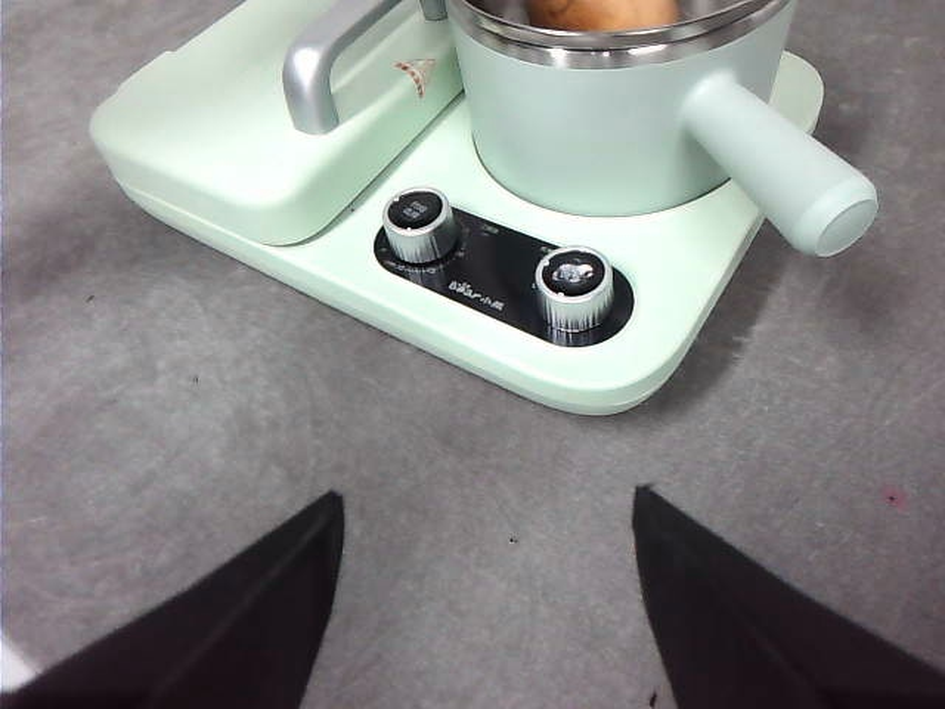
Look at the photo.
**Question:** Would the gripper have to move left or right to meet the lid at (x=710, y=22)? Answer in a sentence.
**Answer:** For alignment with the lid at (x=710, y=22), the direction of travel is right.

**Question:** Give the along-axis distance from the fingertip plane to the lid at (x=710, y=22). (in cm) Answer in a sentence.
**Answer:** Depth-wise, along the approach, the lid at (x=710, y=22) lies in front of the fingers by 17.1 cm.

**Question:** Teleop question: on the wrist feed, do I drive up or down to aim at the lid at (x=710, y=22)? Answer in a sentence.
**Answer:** To point right at the lid at (x=710, y=22), the image-frame shift for the gripper is up.

